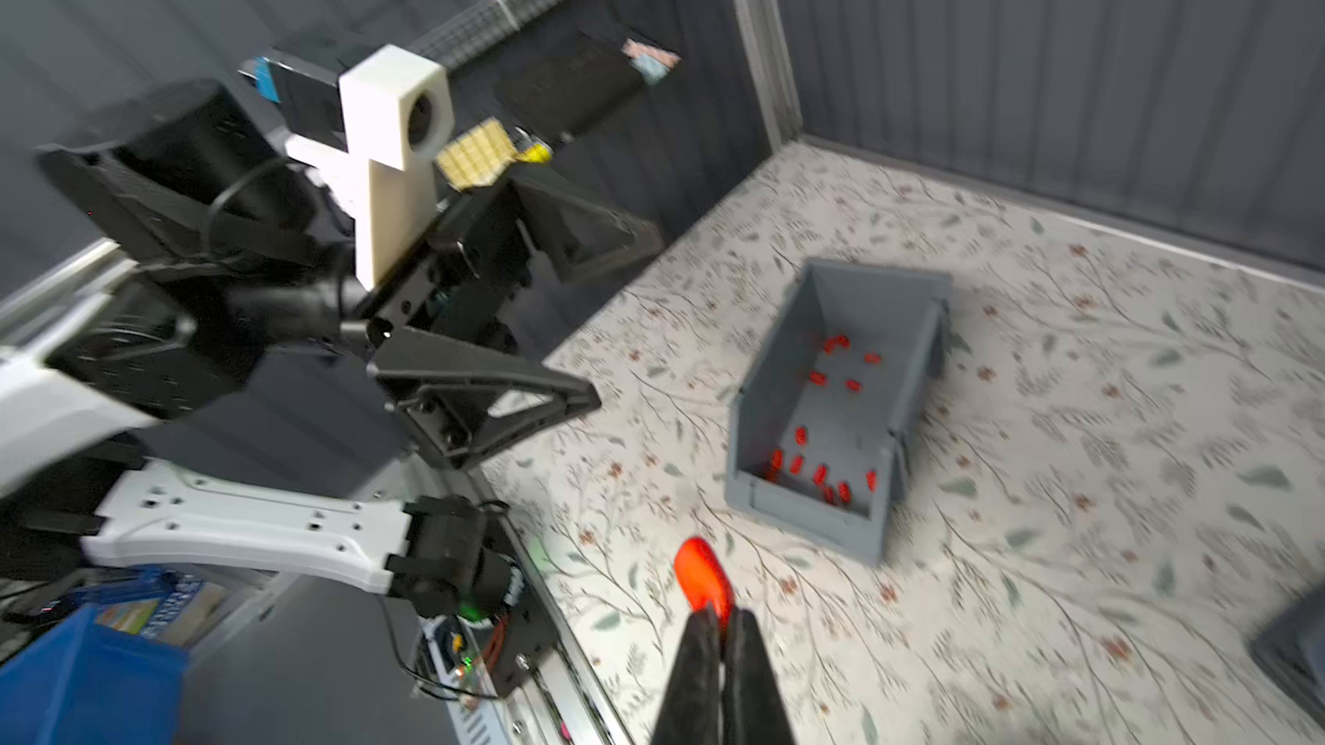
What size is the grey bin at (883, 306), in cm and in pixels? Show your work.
Physical size ≈ 25.9 cm
Edge pixels: (794, 531), (871, 266)
Size in the image = √((871 − 794)² + (531 − 266)²) = 276 px
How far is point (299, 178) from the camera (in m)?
0.227
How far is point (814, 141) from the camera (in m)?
0.914
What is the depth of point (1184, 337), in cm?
50.6
